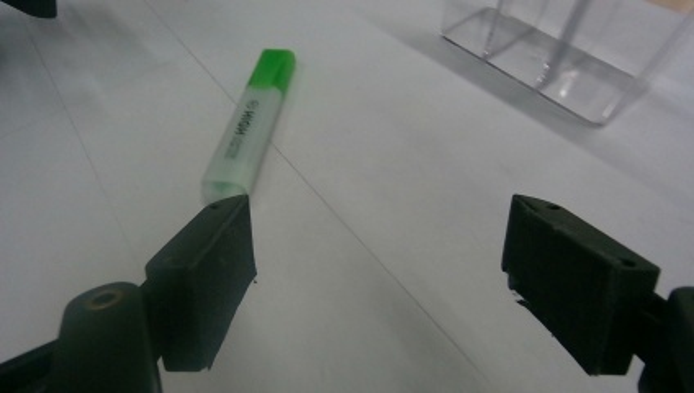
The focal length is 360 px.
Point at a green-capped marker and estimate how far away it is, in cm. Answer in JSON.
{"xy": [234, 164], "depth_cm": 18.5}
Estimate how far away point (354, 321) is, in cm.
15.4
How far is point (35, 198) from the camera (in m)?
0.199
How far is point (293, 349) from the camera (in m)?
0.149
